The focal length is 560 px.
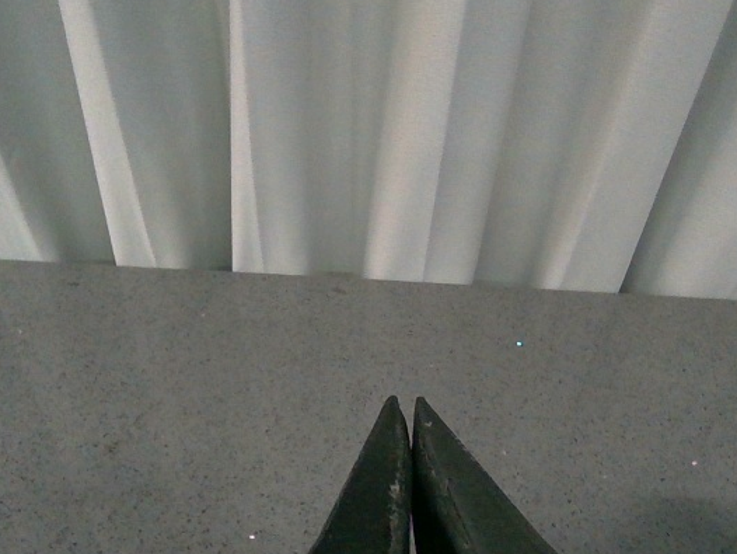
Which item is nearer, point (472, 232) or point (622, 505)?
point (622, 505)

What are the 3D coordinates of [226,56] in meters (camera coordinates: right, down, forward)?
(-0.137, -0.211, 0.538)

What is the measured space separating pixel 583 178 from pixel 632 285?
0.175m

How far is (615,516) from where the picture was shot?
0.379 m

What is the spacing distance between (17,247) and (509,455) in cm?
57.2

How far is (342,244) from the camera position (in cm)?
64.9

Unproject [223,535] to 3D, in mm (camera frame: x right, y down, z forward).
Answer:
(-94, 167, 351)

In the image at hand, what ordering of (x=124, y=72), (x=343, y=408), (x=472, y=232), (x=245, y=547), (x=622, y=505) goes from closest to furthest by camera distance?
(x=245, y=547) < (x=622, y=505) < (x=343, y=408) < (x=124, y=72) < (x=472, y=232)

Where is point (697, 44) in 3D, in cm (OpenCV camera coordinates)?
(27.4, -19.4, 48.4)

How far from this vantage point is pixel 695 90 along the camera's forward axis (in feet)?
1.669

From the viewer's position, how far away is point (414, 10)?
0.483 meters

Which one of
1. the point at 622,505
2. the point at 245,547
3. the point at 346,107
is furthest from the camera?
the point at 346,107

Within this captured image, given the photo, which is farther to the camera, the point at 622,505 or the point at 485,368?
the point at 485,368

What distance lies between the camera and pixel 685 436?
0.451 m

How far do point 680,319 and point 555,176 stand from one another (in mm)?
204

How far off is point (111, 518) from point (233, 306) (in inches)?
10.35

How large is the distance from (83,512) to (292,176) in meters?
0.349

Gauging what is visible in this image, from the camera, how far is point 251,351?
0.518 metres

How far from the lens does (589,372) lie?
20.32 inches

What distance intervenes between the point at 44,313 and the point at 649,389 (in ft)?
1.925

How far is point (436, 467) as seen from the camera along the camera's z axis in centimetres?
7.8

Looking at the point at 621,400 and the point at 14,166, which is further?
the point at 14,166

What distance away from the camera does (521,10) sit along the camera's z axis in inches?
18.89
